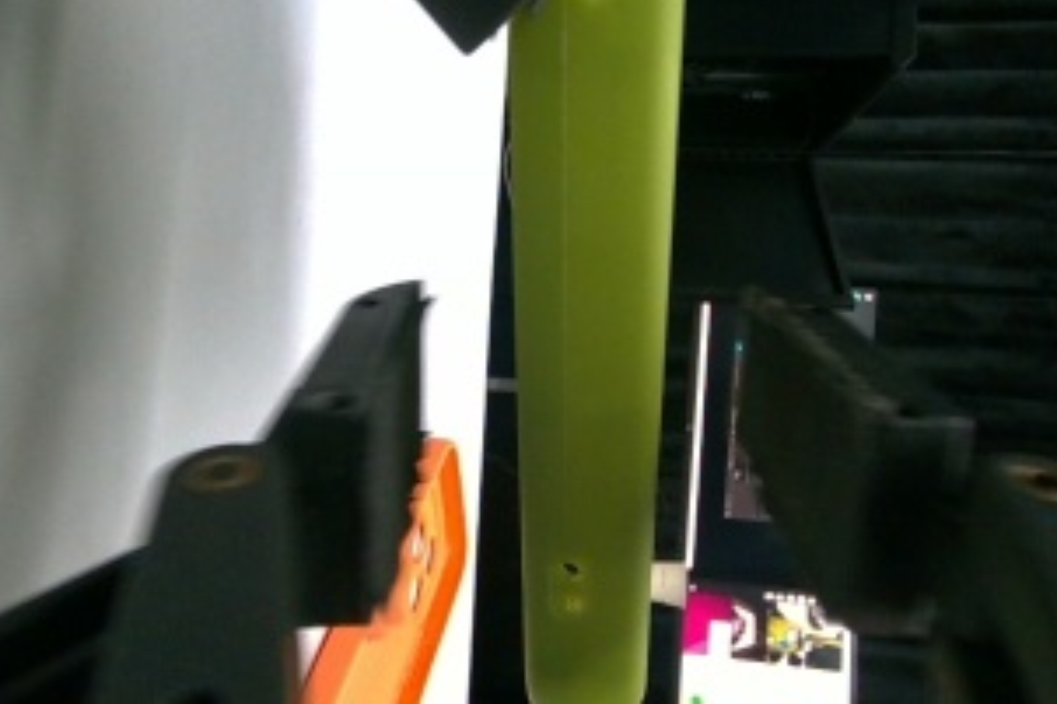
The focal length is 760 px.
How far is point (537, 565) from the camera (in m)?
0.093
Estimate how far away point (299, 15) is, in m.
0.191
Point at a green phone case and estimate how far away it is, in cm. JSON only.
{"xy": [596, 36], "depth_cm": 7.4}
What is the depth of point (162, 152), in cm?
14.2
